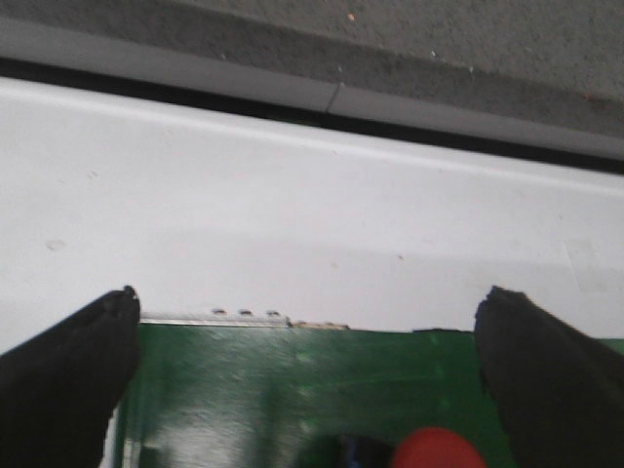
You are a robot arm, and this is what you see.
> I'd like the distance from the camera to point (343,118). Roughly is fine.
Close to 40 centimeters.
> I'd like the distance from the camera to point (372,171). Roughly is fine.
Close to 39 centimeters.
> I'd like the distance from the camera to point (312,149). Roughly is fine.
Close to 38 centimeters.
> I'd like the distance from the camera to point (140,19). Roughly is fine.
Close to 29 centimeters.
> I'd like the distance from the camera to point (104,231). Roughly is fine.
Close to 30 centimeters.
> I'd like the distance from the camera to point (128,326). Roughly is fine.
Close to 9 centimeters.
